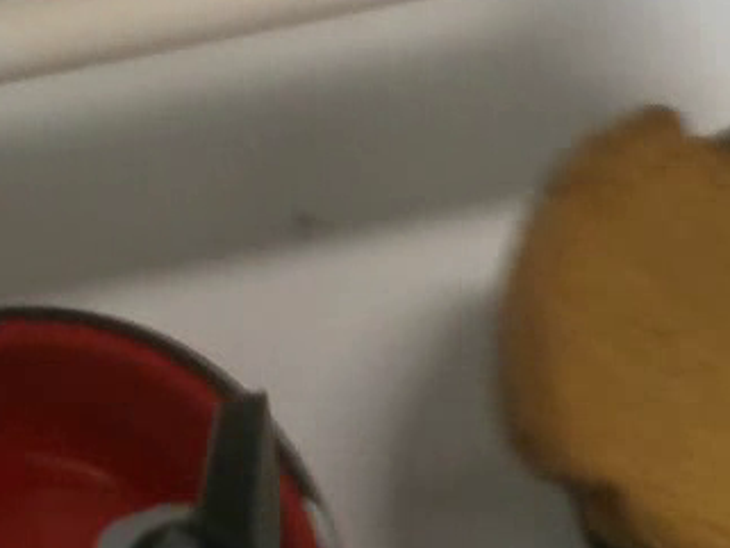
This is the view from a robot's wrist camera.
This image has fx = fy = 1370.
How far into the scene is the spot at pixel (32, 137), counting from the camera? (in cm) Answer in JSON. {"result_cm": 40.5}
Can you estimate how far the spot at pixel (153, 80) is from the spot at pixel (96, 449)? (in cm) Answer in JSON. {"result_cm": 11.3}
Compute the depth of the spot at pixel (449, 76) in camera coordinates. (in cm) Answer in JSON. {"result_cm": 41.1}
